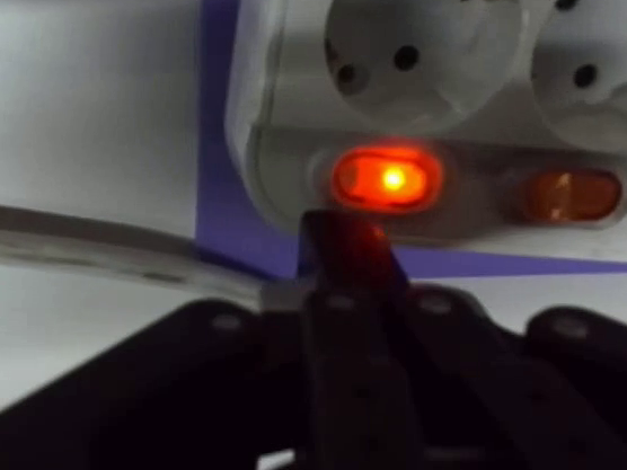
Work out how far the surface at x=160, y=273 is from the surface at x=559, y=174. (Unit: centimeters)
Roughly 9.4 centimeters.
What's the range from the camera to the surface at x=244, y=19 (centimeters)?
Roughly 17.5 centimeters.
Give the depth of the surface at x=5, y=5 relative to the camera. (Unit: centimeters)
Roughly 17.4 centimeters.
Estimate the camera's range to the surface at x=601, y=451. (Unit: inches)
Roughly 3.7 inches.
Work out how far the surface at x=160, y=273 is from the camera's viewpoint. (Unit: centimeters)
Roughly 20.2 centimeters.
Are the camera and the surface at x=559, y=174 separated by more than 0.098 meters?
Yes.
